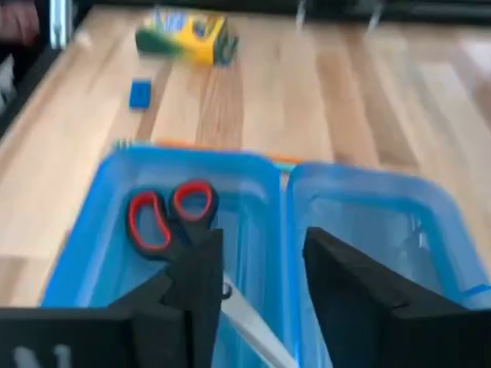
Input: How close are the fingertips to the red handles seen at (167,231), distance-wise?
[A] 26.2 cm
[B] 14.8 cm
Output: B
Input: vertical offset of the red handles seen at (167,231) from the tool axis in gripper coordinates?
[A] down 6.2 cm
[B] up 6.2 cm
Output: A
